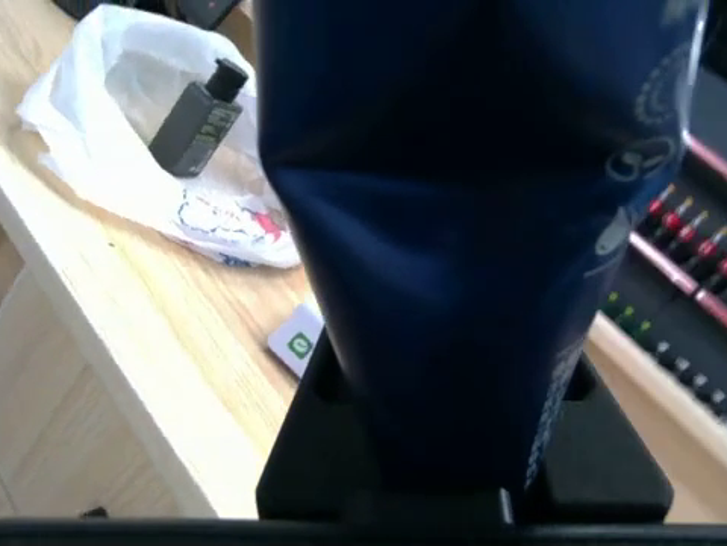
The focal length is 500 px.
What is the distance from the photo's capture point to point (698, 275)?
1.892 m

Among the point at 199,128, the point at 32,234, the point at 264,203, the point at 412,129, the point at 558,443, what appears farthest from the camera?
the point at 264,203

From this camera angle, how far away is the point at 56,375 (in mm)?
341

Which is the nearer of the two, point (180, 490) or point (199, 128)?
point (180, 490)

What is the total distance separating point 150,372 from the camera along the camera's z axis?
32.8 centimetres

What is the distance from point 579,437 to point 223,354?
33.9 centimetres

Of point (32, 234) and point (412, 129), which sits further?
point (32, 234)

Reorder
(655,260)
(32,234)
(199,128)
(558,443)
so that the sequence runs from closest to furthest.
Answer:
(558,443) → (32,234) → (199,128) → (655,260)

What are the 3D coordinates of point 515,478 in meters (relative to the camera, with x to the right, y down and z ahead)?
(0.020, 0.027, 0.064)

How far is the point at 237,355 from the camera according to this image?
387mm

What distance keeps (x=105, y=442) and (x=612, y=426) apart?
0.326 meters

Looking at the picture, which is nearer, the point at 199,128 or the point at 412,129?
the point at 412,129

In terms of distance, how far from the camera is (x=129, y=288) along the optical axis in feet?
1.223

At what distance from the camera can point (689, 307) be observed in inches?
72.36

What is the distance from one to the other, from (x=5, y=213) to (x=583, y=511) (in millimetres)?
424

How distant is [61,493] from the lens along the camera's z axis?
34.4cm

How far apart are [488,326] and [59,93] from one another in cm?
48.5

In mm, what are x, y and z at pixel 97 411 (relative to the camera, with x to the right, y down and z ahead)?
(-165, 87, 321)

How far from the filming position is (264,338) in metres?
0.423

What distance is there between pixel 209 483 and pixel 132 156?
0.295 meters

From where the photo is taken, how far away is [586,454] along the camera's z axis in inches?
2.67

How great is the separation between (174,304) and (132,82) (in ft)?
0.898

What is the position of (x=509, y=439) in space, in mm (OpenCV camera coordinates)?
(18, 21, 60)
